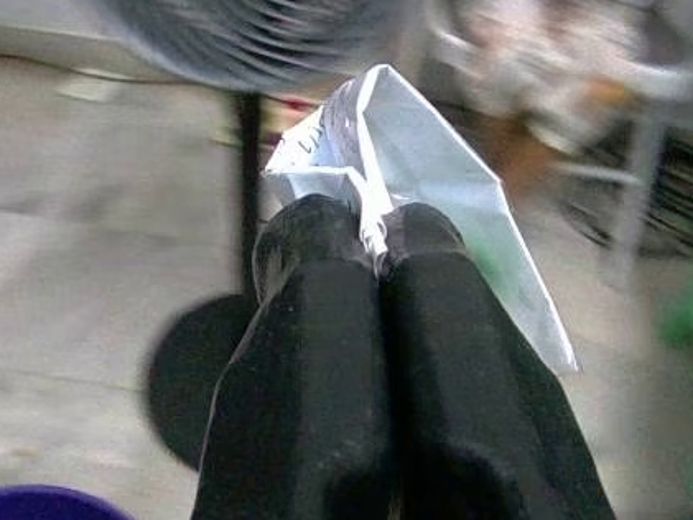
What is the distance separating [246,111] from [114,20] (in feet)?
0.66

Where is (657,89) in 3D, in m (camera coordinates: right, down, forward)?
(0.418, -0.230, 0.903)

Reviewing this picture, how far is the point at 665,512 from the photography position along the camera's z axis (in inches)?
35.73

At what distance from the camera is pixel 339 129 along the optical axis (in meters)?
0.11

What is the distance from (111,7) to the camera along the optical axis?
44.2cm

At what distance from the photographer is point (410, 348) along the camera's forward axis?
0.07 m

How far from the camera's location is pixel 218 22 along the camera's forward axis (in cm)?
44.2

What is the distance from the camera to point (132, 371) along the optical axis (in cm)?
93.7

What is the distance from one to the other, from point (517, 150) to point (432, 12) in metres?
0.23

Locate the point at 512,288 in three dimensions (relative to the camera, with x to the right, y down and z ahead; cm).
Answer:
(2.8, 0.5, 11.8)

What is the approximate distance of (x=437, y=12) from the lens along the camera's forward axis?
93.5cm

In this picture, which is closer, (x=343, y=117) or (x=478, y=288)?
(x=478, y=288)

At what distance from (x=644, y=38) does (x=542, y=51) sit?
0.18 metres

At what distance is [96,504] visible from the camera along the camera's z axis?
1.712ft

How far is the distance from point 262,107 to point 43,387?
20.99 inches

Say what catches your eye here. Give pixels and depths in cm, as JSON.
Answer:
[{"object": "white wrapper", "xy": [415, 178], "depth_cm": 11.4}]

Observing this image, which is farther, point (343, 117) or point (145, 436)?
point (145, 436)

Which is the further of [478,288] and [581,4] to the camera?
[581,4]
